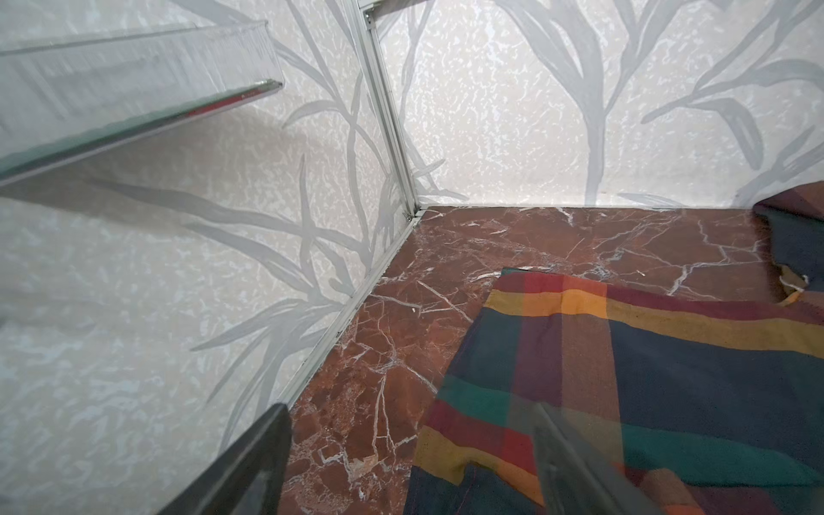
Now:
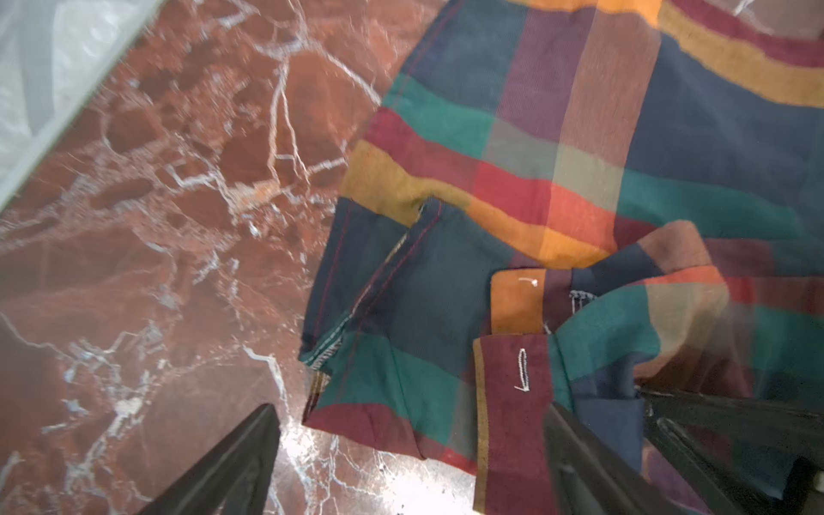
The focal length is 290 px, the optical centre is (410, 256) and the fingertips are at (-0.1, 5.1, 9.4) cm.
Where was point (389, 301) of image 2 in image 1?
out of view
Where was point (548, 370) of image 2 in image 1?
out of view
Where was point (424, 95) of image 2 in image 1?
[462, 385]
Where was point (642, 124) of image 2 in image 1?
[621, 386]
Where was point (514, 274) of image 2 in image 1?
out of view
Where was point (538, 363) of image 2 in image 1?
out of view
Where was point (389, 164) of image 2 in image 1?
[441, 439]
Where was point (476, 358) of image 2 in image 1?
out of view
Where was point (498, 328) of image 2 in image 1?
out of view
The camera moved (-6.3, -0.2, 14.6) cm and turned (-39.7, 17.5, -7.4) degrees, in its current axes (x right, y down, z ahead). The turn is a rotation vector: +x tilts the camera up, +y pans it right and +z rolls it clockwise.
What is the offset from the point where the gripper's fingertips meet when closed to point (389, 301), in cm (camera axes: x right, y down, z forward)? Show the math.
Same point in image 1: out of view, so can't triangulate
Depth by eye ≈ 17.7 cm
Right of the camera = (x − centre x) × depth / focal length = (389 − 410) × 17.7 / 290 = -1.3 cm
Down from the camera = (y − centre y) × depth / focal length = (301 − 256) × 17.7 / 290 = 2.7 cm
From the fingertips = (right, down, depth) − fingertips = (-1.3, 2.7, 17.7) − (-0.1, 5.1, 9.4) = (-1.2, -2.4, 8.3) cm
Between the fingers? no
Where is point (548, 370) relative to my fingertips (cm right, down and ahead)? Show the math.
Same point in image 1: out of view, so can't triangulate
Depth by eye ≈ 14.9 cm
Right of the camera ≈ 7.1 cm
Down from the camera ≈ 5.5 cm
From the fingertips = (right, down, depth) − fingertips = (7.1, 5.5, 14.9) − (-0.1, 5.1, 9.4) = (7.2, 0.4, 5.5) cm
Between the fingers? no
